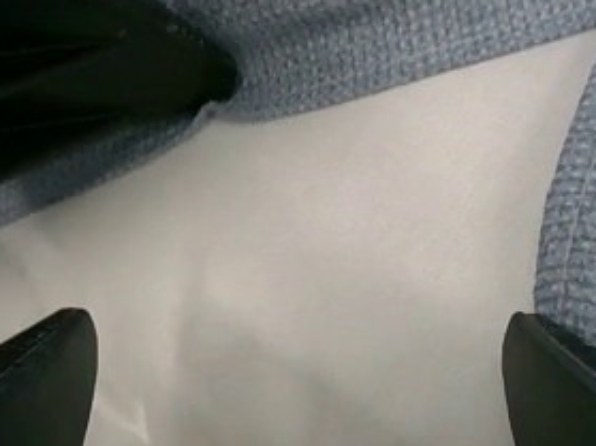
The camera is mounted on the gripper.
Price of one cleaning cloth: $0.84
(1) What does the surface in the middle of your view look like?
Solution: Smooth, plain and off-white
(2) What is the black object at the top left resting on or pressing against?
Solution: The grey textured fabric
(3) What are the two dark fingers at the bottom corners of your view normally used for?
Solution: They are used to grip and hold objects.
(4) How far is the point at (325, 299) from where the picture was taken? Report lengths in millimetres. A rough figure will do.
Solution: 196 millimetres
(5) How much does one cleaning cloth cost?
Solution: One cleaning cloth costs $0.84.
